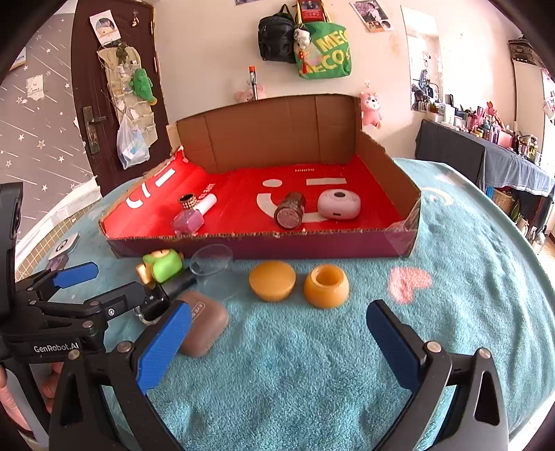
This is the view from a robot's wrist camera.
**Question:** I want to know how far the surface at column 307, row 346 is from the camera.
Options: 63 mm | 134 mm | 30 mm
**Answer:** 134 mm

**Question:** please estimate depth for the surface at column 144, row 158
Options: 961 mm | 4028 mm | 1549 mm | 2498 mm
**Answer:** 961 mm

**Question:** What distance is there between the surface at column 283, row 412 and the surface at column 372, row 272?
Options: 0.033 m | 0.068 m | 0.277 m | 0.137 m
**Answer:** 0.137 m

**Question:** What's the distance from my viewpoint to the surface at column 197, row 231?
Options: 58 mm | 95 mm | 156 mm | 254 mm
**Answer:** 254 mm

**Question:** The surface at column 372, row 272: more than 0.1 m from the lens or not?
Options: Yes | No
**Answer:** Yes

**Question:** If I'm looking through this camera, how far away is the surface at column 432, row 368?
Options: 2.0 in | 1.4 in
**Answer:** 2.0 in

